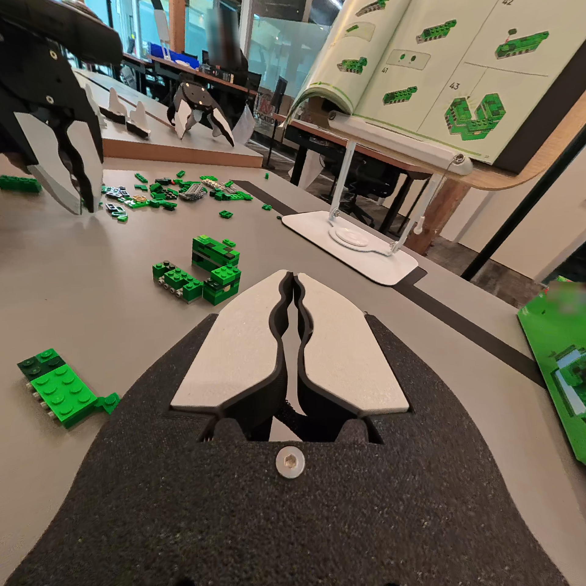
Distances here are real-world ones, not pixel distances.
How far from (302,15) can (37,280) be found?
5745 mm

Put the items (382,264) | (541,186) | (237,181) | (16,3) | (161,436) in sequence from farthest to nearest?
1. (541,186)
2. (237,181)
3. (382,264)
4. (16,3)
5. (161,436)

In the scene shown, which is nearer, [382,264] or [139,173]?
[382,264]

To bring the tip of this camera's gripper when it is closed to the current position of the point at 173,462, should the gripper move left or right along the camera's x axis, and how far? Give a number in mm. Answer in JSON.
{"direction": "left", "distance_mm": 24}

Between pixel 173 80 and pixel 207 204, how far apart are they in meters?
3.743

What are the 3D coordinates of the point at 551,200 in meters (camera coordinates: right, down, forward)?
(2.706, -0.968, 2.569)

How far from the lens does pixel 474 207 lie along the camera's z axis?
2960 millimetres

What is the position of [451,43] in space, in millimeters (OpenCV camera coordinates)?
(186, -293, 288)

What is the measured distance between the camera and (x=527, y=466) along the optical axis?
0.187 meters

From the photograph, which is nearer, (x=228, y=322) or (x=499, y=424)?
(x=228, y=322)

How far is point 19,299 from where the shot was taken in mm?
182

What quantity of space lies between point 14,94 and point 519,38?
0.487m

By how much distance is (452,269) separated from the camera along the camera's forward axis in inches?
95.13

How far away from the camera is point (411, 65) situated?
0.310 metres

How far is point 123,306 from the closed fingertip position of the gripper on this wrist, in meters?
0.153

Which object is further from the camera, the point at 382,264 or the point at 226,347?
the point at 382,264

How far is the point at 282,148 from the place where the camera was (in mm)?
4815

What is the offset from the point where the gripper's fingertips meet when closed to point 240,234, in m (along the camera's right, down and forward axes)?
(-0.076, -0.074, 0.212)

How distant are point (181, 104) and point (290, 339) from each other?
65.2 centimetres

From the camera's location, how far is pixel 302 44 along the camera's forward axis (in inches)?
158.09

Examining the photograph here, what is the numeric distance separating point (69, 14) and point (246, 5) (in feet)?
20.560

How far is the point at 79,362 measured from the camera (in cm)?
15.9

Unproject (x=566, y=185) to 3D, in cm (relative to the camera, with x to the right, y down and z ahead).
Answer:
(275.2, -108.0, 247.5)

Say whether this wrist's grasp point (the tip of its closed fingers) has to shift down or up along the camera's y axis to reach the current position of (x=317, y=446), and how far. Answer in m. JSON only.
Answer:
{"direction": "down", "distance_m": 0.042}

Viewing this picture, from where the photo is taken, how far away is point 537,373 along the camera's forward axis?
0.284m

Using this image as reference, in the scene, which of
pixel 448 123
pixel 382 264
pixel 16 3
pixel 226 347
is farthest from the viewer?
pixel 382 264

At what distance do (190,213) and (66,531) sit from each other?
37.5cm
